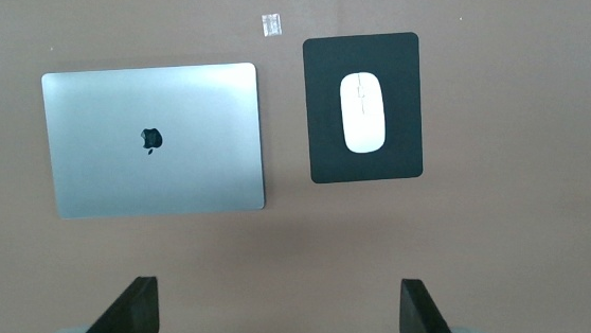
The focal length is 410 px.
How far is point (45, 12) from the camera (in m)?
0.575
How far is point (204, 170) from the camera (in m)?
0.593
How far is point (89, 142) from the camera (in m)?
0.589
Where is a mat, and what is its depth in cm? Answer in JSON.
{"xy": [323, 160], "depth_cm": 59.7}
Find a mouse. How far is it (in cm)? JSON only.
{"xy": [363, 111], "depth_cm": 57.4}
